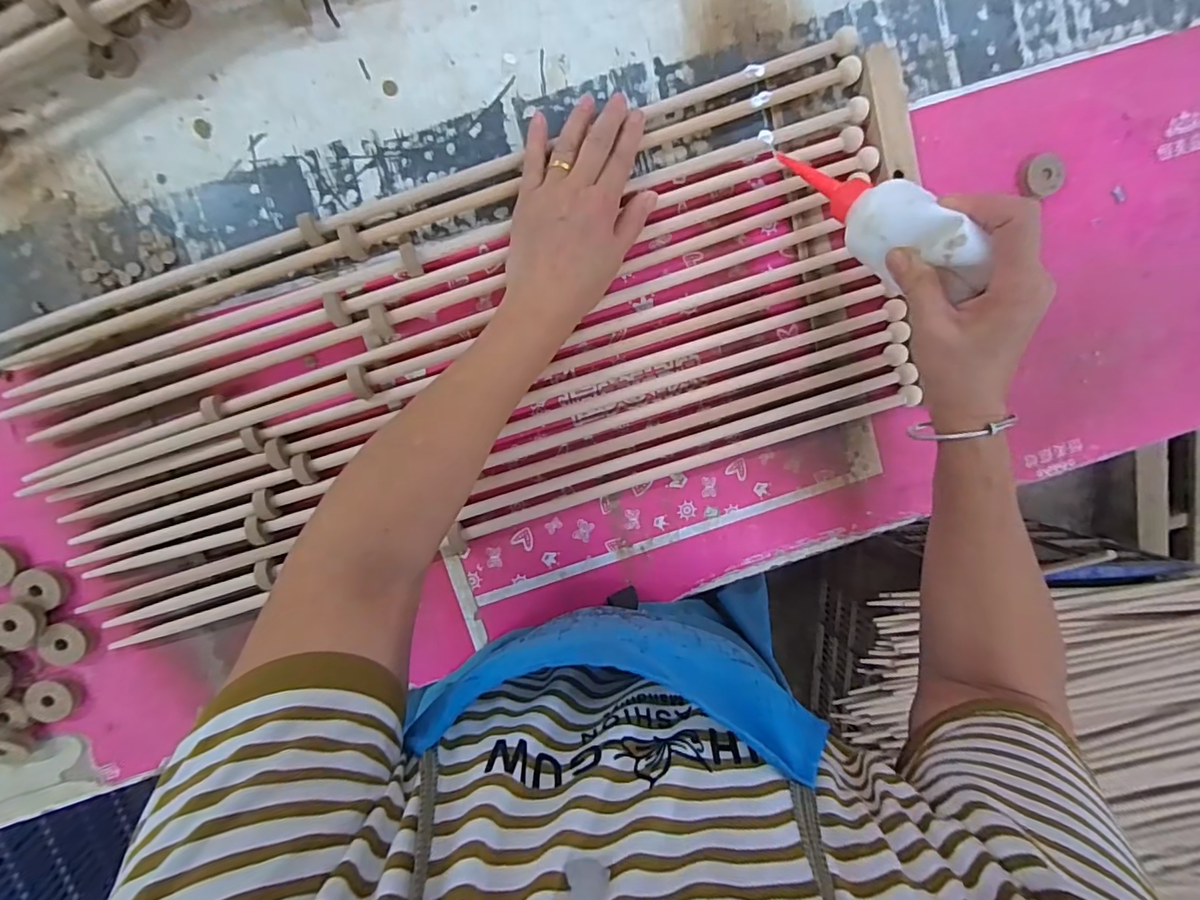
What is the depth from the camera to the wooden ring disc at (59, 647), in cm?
41.6
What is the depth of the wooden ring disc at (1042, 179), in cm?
44.4
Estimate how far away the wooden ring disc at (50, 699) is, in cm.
42.0
